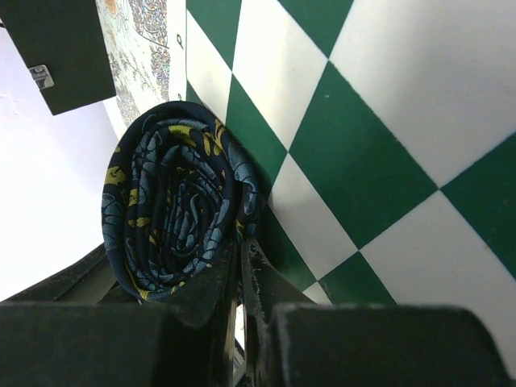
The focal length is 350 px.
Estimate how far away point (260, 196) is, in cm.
14.9
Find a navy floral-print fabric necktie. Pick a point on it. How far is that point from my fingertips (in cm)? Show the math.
Where the fingertips would meet: at (240, 240), depth ≈ 14.9 cm
Navy floral-print fabric necktie: at (180, 187), depth ≈ 17.0 cm
Ahead = object depth - fingertip depth = 17.0 - 14.9 = 2.1 cm
Right of the fingertips ≈ -2.9 cm
Down from the fingertips ≈ -2.3 cm
Total distance = sqrt(ahead^2 + right^2 + down^2) = sqrt(2.1^2 + (-2.9)^2 + (-2.3)^2) = 4.3 cm
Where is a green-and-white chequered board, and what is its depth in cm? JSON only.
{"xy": [396, 104], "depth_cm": 6.8}
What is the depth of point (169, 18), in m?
0.158
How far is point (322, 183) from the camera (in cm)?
10.2
